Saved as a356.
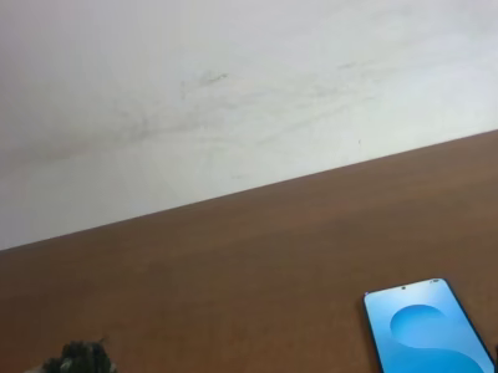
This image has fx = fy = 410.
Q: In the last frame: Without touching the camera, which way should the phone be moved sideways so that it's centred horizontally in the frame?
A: Left.
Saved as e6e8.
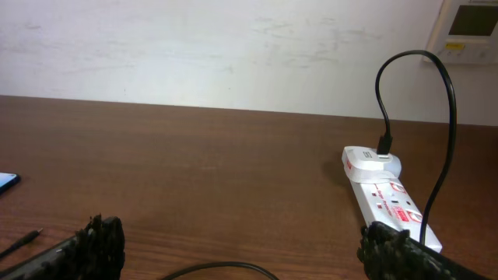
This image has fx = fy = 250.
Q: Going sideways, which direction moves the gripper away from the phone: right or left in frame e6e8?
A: Right.
